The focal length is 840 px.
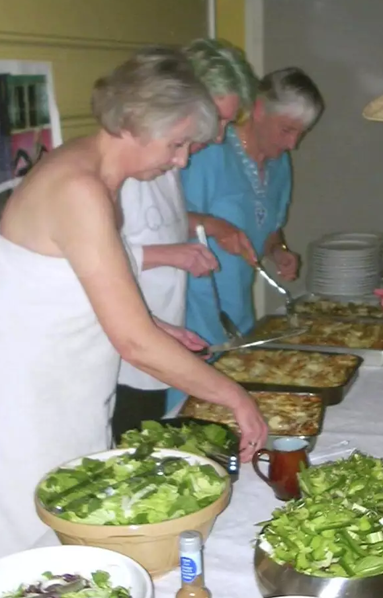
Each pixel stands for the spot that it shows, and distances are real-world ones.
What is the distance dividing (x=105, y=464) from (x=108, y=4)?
158 centimetres

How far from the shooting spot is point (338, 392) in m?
1.96

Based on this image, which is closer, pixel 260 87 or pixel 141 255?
pixel 141 255

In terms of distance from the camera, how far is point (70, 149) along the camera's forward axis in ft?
5.43

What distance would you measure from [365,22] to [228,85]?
2154mm

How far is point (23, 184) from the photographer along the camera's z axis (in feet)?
5.38

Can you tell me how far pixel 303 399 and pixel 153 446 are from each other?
0.52 m

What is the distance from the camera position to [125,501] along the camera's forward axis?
4.15 ft

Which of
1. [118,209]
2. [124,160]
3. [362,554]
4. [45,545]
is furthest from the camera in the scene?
[118,209]

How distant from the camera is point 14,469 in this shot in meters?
1.71

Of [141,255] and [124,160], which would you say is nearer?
[124,160]

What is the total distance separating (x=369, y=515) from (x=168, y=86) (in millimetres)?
864

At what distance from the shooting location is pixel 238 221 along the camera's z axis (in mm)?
2756

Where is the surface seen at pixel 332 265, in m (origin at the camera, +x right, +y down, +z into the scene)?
(0.55, -0.13, 3.25)

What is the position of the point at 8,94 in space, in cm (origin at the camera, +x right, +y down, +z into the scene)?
(-41, -46, 194)

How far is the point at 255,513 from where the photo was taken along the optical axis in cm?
148

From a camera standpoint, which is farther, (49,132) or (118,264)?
(49,132)

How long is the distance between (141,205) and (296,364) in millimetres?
574

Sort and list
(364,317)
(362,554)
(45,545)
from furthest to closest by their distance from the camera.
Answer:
(364,317) → (45,545) → (362,554)

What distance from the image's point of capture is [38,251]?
1606mm

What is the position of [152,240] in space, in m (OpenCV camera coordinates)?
(-0.10, -0.15, 2.19)

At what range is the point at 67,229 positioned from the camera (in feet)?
4.95

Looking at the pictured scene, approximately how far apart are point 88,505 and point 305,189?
3.37 meters
